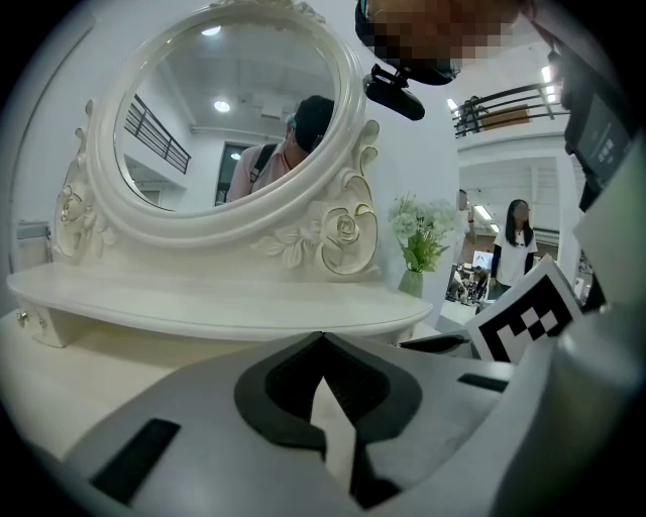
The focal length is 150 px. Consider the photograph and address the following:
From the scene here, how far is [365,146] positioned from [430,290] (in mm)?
537

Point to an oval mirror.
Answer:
[227, 110]

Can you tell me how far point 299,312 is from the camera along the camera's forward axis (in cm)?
14.9

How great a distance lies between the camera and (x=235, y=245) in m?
0.20

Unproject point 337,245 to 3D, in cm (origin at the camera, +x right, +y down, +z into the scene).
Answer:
(2.3, -1.8, 23.7)

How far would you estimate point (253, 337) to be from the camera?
0.11 m

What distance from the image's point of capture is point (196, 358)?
14.2 centimetres

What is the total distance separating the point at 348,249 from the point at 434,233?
146 mm

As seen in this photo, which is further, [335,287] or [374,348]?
[335,287]

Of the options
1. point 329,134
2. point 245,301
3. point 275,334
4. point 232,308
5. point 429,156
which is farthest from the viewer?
point 429,156

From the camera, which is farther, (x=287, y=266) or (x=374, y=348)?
(x=287, y=266)

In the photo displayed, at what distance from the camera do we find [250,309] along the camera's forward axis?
140 mm

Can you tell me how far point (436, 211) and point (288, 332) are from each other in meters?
0.27

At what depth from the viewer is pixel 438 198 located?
0.45 m

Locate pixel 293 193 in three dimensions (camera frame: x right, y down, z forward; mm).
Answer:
(-42, -90, 203)

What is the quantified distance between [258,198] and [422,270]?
318 mm

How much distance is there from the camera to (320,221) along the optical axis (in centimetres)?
23.8

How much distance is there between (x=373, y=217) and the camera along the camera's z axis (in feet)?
0.89
